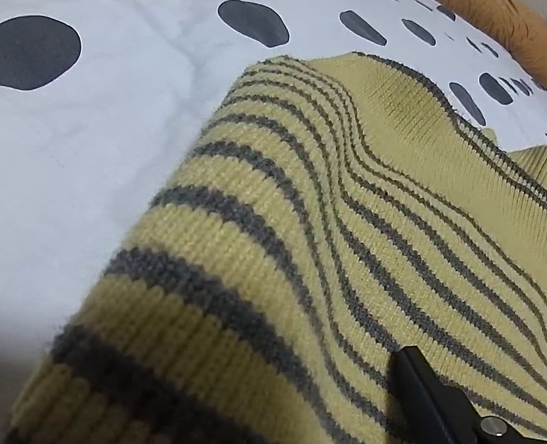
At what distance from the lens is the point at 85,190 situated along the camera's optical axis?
12.2cm

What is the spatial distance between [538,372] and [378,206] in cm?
12.6

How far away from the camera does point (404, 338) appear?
117mm

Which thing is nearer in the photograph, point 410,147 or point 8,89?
point 8,89

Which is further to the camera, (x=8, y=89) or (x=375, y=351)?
(x=8, y=89)

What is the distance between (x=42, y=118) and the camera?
0.428ft

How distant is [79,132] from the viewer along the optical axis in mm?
135

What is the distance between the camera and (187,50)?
0.647 ft

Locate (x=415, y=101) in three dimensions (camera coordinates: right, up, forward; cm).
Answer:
(8.0, 7.0, 19.5)

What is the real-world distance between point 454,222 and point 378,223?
0.169 feet

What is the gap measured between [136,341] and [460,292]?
134 millimetres

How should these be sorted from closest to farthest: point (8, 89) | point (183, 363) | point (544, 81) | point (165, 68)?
point (183, 363), point (8, 89), point (165, 68), point (544, 81)

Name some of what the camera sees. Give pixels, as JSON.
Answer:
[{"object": "sweater", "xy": [292, 270]}]

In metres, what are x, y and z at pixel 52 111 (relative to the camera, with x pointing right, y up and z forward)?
(-0.094, 0.049, 0.134)

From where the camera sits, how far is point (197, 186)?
0.264 ft

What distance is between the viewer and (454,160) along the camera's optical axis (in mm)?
196

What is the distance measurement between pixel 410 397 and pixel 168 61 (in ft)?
0.627

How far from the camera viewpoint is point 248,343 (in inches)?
2.55
